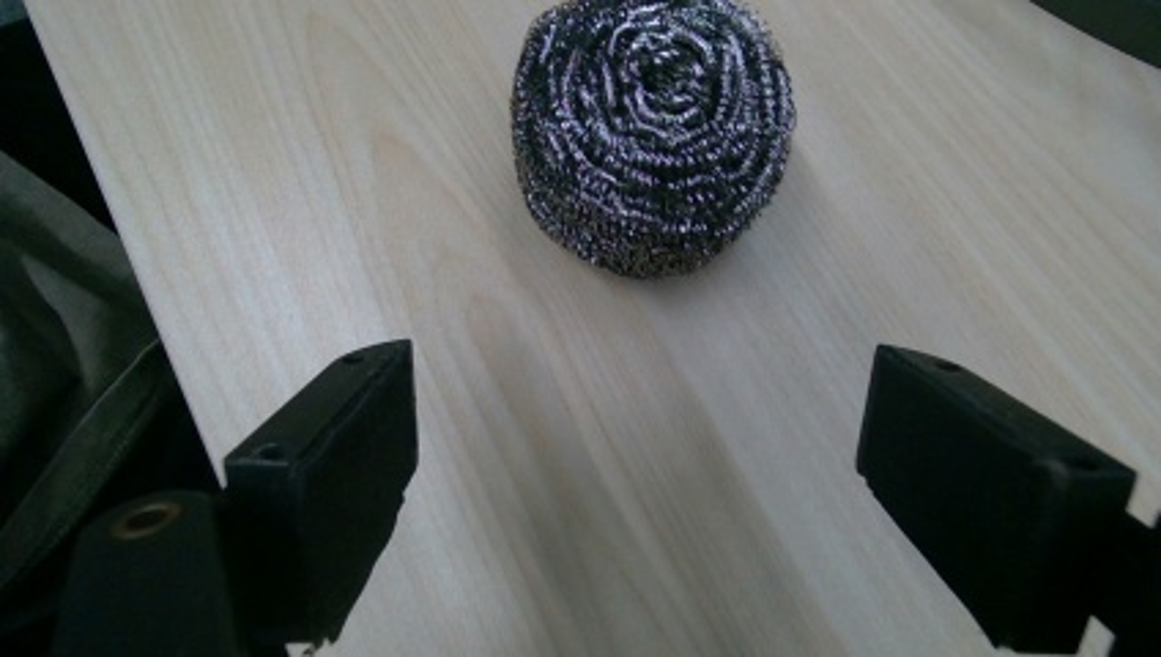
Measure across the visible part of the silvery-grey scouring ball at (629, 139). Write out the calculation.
Real size ≈ 5.6 cm
Opposite edges: (513, 139), (789, 139)
Size in pixels = 789 − 513 = 276 px
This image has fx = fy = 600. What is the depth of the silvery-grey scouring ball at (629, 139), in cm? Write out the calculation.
Depth = focal length × real size / size in pixels = 600 × 5.6 / 276 = 12.2 cm
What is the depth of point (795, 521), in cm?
13.5
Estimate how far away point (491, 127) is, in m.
0.156
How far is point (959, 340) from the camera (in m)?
0.144
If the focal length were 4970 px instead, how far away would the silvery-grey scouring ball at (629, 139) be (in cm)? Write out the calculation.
Depth = focal length × real size / size in pixels = 4970 × 5.6 / 276 = 100.8 cm
